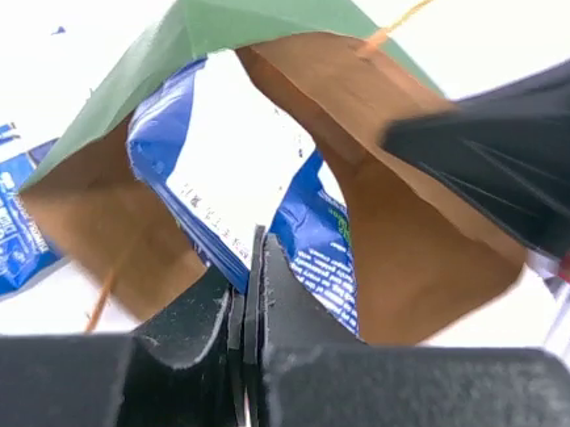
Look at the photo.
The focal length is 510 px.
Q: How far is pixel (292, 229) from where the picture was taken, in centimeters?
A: 13.8
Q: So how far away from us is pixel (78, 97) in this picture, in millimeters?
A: 355
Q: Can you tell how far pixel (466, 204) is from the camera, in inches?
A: 8.6
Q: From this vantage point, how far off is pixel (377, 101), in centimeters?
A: 21.6
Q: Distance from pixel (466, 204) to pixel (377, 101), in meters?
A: 0.058
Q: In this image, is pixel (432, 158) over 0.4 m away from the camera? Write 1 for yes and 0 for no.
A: 0
